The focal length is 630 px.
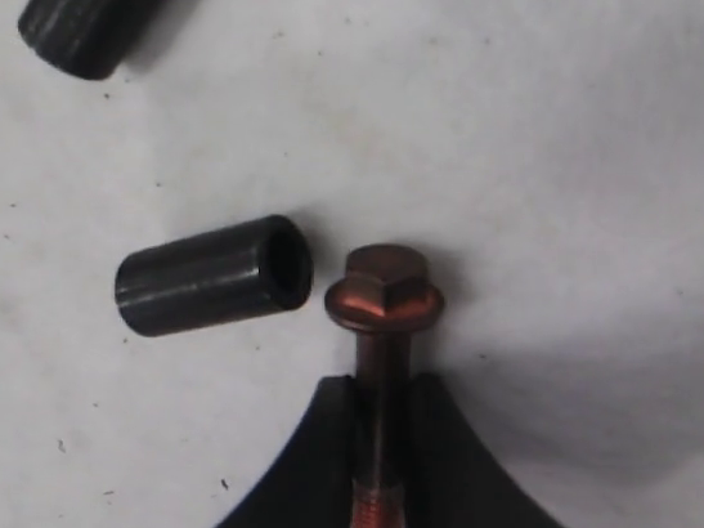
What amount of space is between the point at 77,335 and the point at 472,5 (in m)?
0.106

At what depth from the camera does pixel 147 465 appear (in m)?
0.145

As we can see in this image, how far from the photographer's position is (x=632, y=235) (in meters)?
0.093

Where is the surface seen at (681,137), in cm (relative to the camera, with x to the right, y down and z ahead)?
(4.7, -1.8, 8.7)

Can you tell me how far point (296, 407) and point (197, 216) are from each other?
4.1 centimetres

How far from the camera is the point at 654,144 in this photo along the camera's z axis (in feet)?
0.291

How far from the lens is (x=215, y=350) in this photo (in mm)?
129

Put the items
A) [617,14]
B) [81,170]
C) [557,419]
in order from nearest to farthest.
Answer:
[617,14] < [557,419] < [81,170]

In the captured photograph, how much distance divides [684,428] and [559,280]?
0.030 m

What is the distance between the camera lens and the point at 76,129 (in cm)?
12.5

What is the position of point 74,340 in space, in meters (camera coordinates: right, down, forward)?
(-0.060, 0.016, 0.141)

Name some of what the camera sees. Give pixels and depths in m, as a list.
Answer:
- short black cylindrical sleeve (214,289): 0.100 m
- copper-coloured hex-head bolt (382,295): 0.093 m

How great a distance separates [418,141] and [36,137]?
8.0 cm

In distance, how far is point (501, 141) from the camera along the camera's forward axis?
9.6cm

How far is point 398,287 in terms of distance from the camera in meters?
0.094

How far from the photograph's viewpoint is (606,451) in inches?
4.12

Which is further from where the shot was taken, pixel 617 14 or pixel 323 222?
pixel 323 222

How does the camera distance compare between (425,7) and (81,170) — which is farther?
(81,170)
